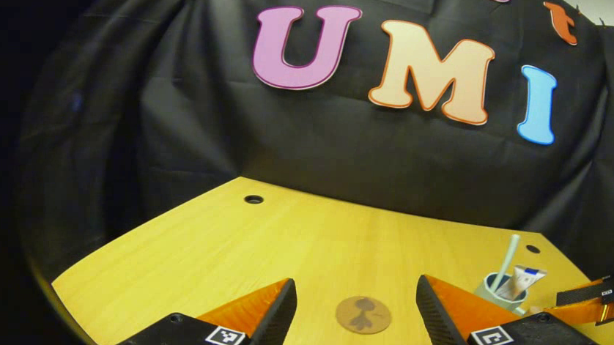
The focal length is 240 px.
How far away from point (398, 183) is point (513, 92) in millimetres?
490

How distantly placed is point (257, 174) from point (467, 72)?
72.4cm

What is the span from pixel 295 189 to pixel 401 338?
0.568 m

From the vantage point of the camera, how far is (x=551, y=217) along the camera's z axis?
1.515 feet

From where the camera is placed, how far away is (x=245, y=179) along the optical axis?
0.775m

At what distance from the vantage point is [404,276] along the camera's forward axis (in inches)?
13.99

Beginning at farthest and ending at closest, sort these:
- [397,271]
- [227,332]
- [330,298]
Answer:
[397,271] > [330,298] > [227,332]

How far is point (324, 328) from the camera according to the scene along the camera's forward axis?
0.243m

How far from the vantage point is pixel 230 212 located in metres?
0.544

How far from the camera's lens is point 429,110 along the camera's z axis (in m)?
0.548

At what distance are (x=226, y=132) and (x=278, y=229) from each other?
0.419m

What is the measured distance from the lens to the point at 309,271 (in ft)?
1.196

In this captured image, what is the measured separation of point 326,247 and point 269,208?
0.206 meters

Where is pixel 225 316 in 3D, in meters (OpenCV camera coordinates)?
(-0.044, 0.076, 0.088)

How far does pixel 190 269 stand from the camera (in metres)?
0.325

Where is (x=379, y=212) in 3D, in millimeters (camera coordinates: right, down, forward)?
(203, 128, 633)

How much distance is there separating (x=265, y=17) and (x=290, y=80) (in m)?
0.269

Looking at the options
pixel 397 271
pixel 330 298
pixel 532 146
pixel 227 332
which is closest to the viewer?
pixel 227 332

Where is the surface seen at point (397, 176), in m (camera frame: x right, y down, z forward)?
(0.254, 0.013, 0.626)

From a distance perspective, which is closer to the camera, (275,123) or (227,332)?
(227,332)

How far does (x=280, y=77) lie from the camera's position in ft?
2.024

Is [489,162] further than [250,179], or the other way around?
[250,179]

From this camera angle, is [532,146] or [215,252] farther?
[532,146]
